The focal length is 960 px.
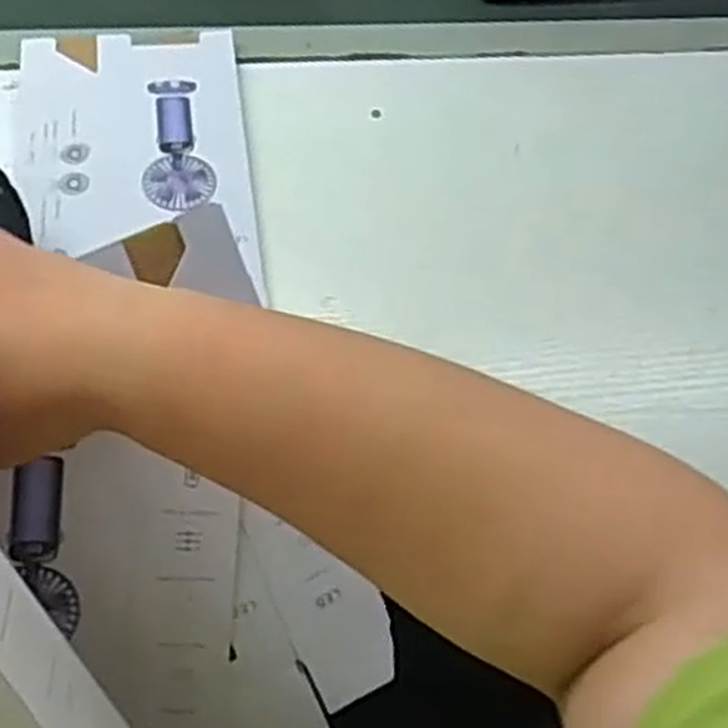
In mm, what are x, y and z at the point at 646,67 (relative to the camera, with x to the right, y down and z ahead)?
(193, -203, 662)

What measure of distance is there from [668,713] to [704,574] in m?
0.047

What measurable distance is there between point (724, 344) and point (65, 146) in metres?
0.415

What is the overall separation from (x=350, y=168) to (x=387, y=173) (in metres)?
0.023

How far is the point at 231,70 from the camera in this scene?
63.9 centimetres

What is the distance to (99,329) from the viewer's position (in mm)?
355

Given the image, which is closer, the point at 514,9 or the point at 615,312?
the point at 615,312

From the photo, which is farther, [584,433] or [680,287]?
[680,287]

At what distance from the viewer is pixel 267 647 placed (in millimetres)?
482

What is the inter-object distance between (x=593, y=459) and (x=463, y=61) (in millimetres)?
415

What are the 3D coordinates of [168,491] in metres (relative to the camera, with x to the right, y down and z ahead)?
(-0.094, 0.061, 0.458)

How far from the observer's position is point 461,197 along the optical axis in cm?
60.9

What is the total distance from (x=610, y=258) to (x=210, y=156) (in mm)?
257

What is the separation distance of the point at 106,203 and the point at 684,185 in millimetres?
363

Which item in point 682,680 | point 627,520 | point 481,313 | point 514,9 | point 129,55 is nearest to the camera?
point 682,680

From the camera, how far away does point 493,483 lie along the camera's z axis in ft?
1.074

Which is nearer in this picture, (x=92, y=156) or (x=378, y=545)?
(x=378, y=545)

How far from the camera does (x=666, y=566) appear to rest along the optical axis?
31.0cm

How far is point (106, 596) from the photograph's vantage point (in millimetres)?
456

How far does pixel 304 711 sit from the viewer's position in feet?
1.598

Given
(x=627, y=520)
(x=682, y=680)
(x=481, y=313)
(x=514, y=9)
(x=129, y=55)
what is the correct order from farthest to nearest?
(x=514, y=9), (x=129, y=55), (x=481, y=313), (x=627, y=520), (x=682, y=680)

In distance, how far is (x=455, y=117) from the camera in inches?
25.22

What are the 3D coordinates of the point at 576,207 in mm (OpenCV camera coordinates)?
(133, -99, 607)
